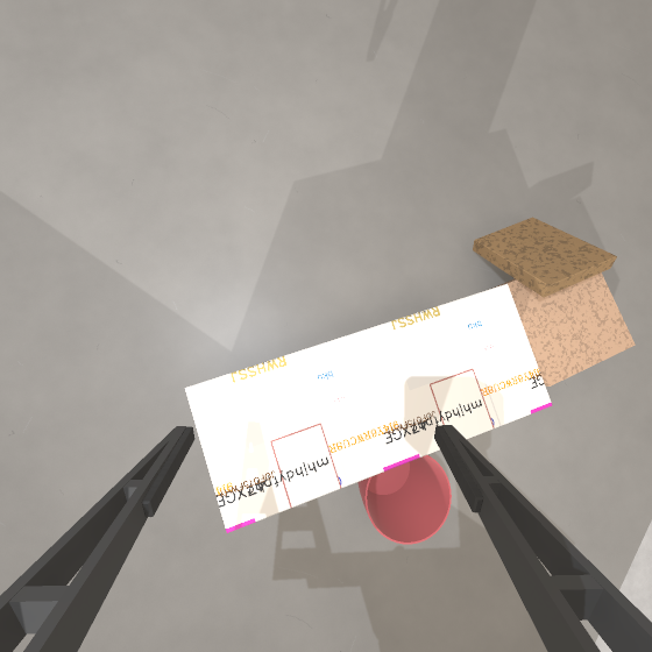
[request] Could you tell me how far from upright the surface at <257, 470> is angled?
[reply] About 90 deg
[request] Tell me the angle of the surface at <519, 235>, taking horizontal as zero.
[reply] About 41 deg
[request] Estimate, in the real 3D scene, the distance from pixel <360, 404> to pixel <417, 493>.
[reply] About 13cm
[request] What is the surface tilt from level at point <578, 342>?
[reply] About 0 deg
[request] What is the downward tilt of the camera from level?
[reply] About 81 deg
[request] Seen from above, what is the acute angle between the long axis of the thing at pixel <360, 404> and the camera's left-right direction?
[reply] About 18 deg
